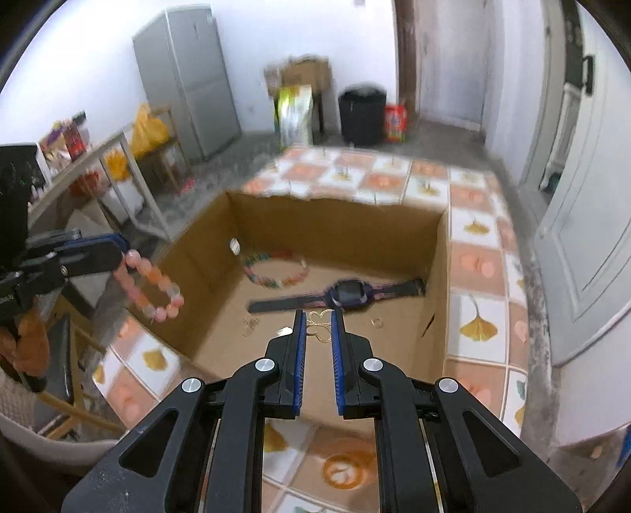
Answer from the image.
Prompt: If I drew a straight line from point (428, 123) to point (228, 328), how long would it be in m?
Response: 2.562 metres

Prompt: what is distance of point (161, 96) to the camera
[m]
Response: 1.387 metres

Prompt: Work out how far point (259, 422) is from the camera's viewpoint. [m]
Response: 0.061 metres

